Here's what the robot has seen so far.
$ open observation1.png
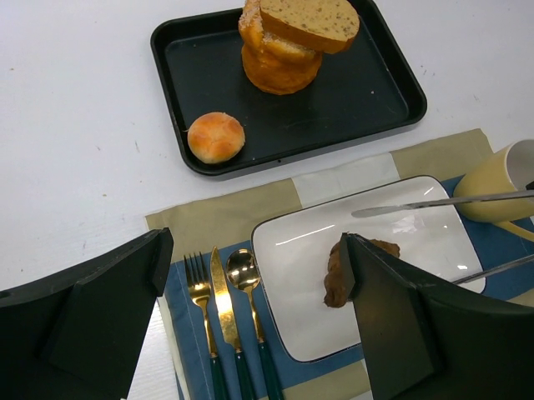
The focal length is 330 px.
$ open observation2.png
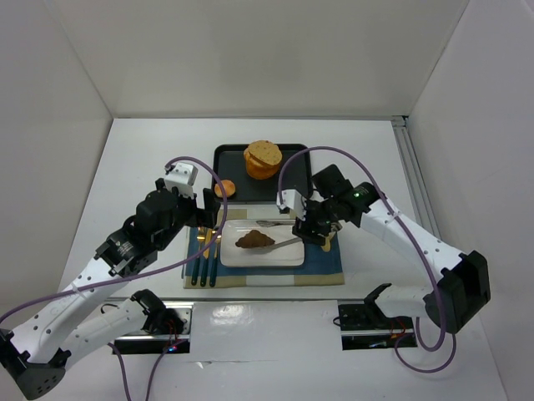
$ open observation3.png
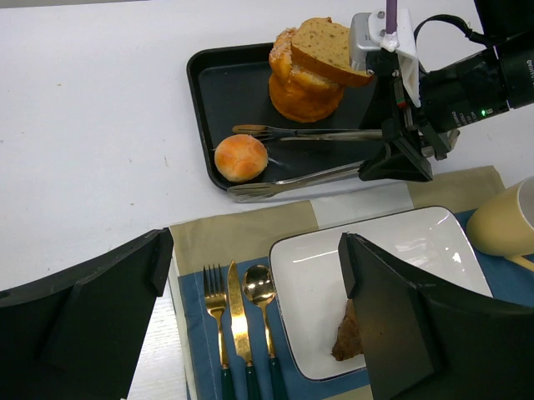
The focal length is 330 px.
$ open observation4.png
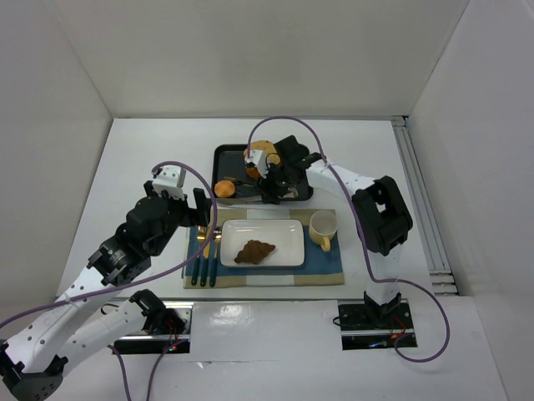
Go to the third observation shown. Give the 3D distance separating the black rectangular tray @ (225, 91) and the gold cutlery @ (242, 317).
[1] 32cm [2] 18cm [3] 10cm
1
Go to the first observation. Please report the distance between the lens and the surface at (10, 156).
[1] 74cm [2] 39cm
2
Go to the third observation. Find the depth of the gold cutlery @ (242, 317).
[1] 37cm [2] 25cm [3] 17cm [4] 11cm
1
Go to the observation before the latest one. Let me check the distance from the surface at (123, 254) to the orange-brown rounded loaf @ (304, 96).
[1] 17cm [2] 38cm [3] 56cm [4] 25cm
2
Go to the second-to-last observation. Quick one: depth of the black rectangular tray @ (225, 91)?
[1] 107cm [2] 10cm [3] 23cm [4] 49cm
4
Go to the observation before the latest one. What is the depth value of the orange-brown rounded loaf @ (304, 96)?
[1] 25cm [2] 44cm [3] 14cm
2
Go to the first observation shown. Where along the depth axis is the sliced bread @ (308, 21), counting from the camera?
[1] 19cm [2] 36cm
2
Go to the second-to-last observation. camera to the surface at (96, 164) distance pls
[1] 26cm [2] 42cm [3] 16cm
2
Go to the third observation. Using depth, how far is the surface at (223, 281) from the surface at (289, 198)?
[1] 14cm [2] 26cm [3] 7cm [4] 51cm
1
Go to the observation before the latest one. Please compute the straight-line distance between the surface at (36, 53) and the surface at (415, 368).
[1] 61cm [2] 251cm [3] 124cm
1
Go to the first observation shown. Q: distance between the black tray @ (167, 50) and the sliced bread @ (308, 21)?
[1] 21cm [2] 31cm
1
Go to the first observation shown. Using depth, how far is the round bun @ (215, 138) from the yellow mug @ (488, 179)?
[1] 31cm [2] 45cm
1
